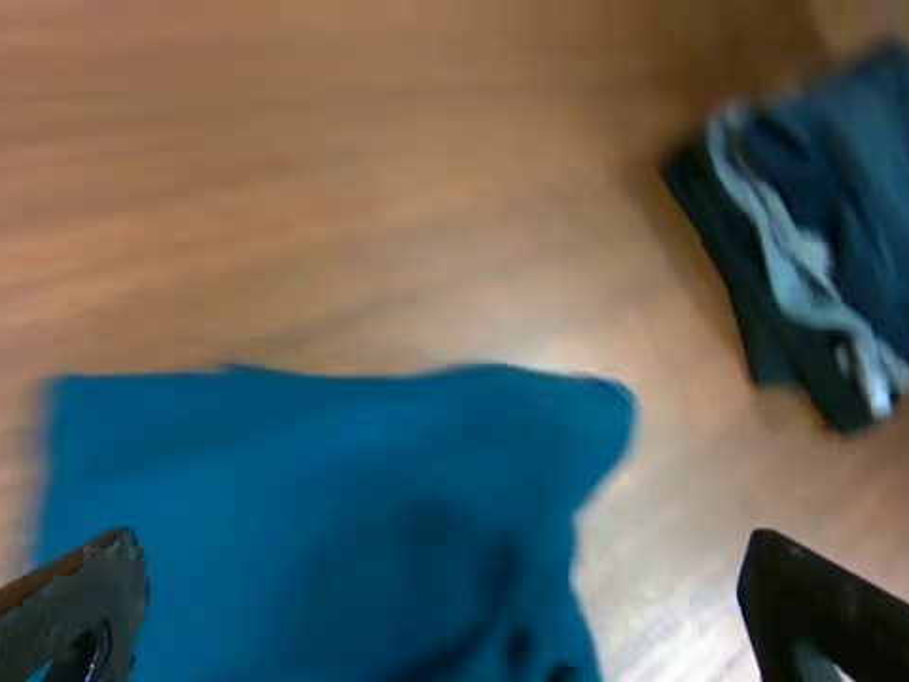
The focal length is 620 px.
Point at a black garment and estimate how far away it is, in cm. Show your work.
Location: (790, 349)
Endpoints: (664, 167), (849, 433)
Apparent size = √((849 − 664)² + (433 − 167)²) = 324 px
Actual size ≈ 25.0 cm
Depth = focal length × actual size / apparent size = 620 × 25.0 / 324 = 47.8 cm
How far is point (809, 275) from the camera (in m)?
0.447
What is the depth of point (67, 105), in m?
0.295
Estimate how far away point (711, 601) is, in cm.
37.8
